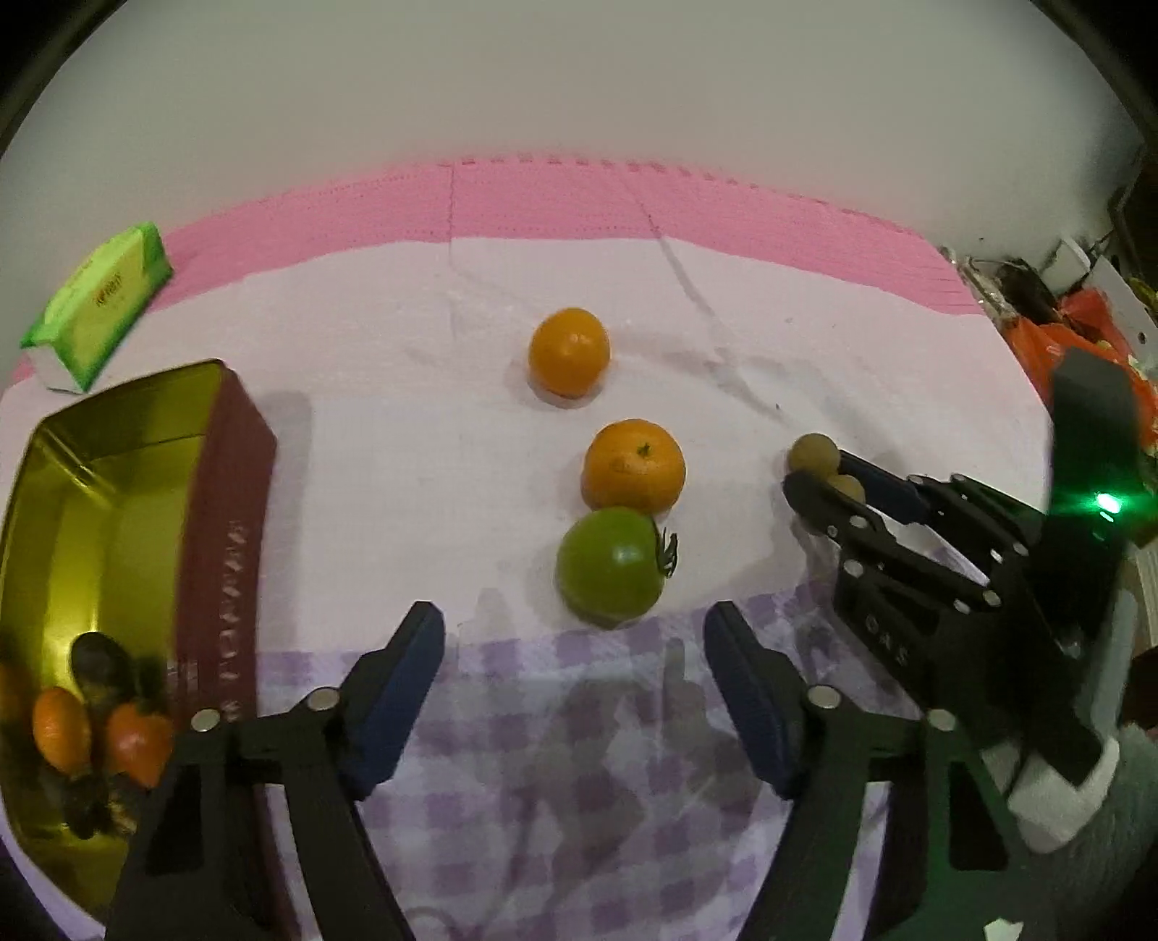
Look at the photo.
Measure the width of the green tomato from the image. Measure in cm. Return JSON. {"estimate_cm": 3.6}
